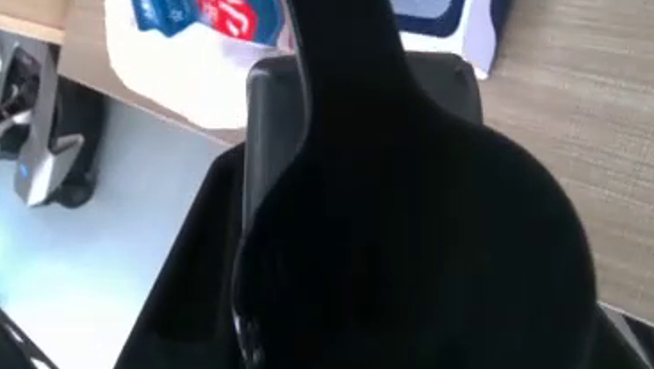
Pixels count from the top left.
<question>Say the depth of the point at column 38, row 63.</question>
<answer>approx. 198 cm</answer>
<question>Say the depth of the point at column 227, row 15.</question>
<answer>approx. 46 cm</answer>
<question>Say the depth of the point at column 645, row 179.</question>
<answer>approx. 36 cm</answer>
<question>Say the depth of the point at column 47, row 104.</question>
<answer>approx. 192 cm</answer>
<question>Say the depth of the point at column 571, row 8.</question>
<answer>approx. 39 cm</answer>
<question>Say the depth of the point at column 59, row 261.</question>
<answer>approx. 227 cm</answer>
